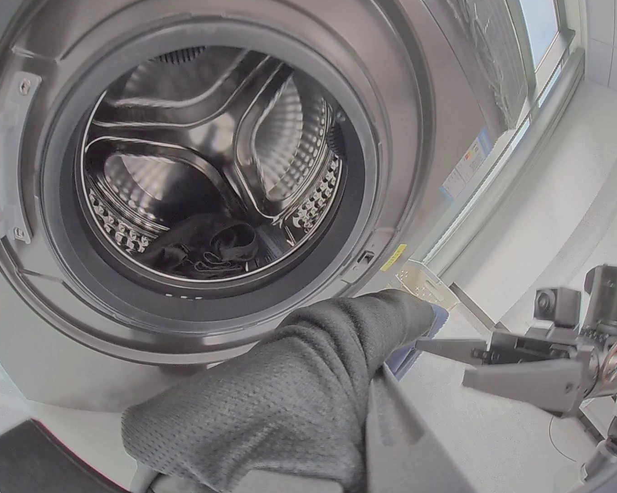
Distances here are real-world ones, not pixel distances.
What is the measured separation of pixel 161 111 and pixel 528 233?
2505 mm

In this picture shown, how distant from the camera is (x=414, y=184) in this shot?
10.60 inches

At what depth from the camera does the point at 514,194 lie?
5.263 ft

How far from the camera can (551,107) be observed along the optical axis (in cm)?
115.0

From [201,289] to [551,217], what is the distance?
2.496 meters

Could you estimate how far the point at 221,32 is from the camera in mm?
108

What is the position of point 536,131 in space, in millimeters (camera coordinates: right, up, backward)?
(1937, 992, -1292)

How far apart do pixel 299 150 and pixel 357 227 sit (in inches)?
12.33

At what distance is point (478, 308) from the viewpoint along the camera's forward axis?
1872 mm

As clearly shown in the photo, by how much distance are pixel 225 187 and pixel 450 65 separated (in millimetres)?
442

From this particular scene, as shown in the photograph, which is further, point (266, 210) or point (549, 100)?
point (549, 100)

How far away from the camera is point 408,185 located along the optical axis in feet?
0.880

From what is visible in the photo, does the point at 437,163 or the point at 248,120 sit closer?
the point at 437,163

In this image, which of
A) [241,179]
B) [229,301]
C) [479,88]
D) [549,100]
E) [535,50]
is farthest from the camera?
[549,100]

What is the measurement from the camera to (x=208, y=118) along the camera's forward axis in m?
0.363

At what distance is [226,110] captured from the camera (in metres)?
0.369

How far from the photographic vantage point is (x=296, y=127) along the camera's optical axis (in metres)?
0.470

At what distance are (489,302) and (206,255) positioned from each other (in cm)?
240.7

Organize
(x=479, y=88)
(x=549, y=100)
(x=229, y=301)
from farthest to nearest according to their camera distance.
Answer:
(x=549, y=100) → (x=229, y=301) → (x=479, y=88)

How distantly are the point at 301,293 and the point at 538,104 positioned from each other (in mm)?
2554

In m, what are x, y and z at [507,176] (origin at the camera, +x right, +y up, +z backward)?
(1.674, 0.589, -1.504)

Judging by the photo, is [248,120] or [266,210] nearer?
[248,120]

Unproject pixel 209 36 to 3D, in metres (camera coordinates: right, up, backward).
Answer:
(-0.066, 0.124, -0.108)
